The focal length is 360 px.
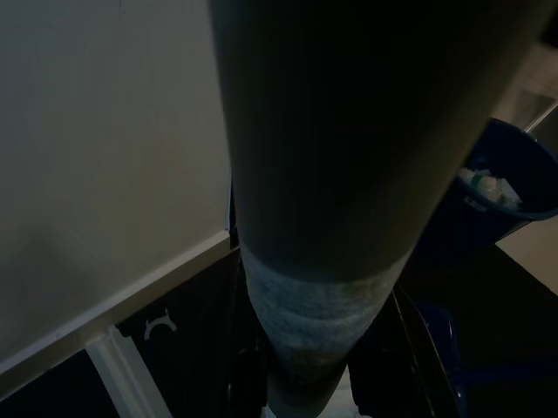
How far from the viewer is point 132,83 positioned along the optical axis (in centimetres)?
38.5

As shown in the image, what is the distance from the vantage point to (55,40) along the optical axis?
30.7cm

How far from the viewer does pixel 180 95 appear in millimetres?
442

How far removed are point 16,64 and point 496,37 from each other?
0.373 meters

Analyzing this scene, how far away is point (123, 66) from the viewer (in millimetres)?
366

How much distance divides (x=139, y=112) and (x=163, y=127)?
44 mm

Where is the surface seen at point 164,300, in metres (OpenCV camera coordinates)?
(-0.234, 0.184, 0.709)

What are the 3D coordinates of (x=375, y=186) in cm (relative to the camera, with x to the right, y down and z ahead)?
(1.2, -0.3, 4.5)

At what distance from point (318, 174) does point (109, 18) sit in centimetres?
36.8

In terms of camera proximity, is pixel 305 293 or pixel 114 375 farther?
pixel 114 375

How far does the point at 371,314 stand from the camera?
0.063m

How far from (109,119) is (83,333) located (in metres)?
0.421

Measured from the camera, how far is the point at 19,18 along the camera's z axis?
280mm

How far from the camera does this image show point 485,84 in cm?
4.0

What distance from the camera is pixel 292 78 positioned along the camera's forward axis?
40 millimetres

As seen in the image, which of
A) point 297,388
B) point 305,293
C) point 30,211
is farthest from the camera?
point 30,211

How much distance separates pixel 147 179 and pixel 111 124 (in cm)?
11.2

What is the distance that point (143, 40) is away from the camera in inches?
14.27

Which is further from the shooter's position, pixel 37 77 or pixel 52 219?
pixel 52 219

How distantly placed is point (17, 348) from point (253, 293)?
658 mm

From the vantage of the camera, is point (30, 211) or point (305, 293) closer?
point (305, 293)

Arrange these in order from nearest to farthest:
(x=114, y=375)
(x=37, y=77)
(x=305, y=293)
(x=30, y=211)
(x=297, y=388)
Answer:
(x=305, y=293)
(x=297, y=388)
(x=37, y=77)
(x=30, y=211)
(x=114, y=375)

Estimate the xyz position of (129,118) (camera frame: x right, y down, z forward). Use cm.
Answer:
(-17.7, -10.5, 41.2)
